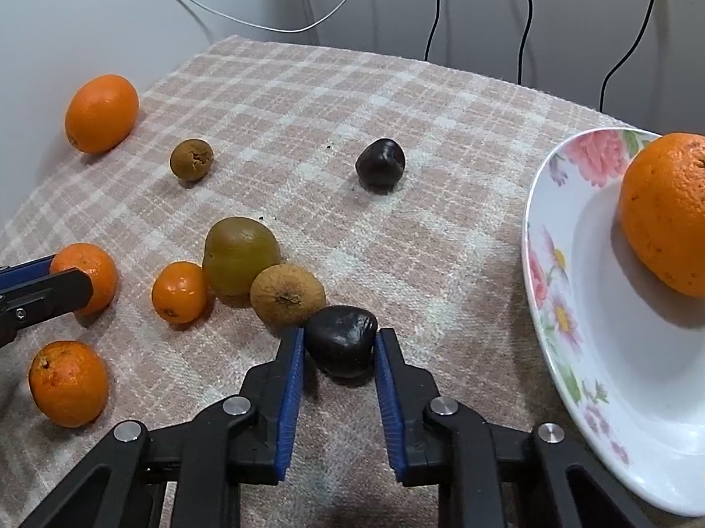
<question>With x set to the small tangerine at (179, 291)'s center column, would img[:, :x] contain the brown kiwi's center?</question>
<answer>No.</answer>
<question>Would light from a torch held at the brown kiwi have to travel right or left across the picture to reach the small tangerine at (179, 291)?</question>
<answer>Left.</answer>
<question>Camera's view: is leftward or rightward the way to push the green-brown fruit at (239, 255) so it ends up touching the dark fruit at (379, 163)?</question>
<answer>Rightward.</answer>
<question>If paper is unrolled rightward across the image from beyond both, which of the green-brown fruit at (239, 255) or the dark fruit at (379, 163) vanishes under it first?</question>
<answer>The green-brown fruit.</answer>
